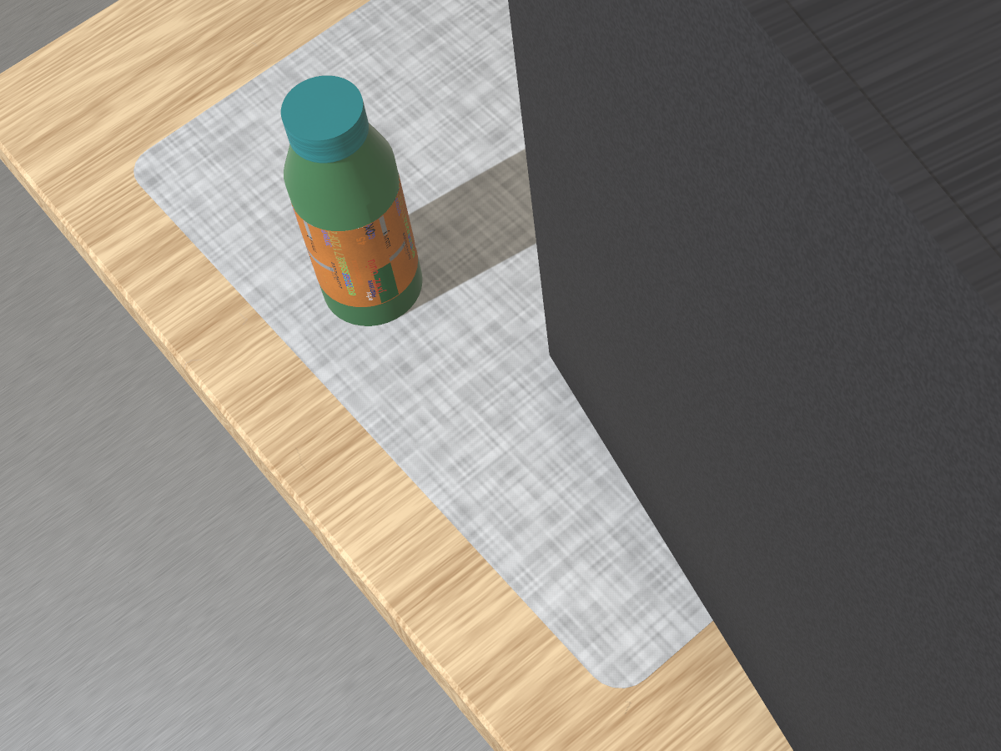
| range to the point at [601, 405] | 22.9 inches |
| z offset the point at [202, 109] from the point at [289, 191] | 5.1 inches |
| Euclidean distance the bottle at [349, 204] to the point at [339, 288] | 2.3 inches |
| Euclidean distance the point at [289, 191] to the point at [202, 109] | 6.0 inches |
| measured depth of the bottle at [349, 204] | 22.6 inches |
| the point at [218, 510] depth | 64.4 inches |
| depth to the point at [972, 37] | 11.5 inches |
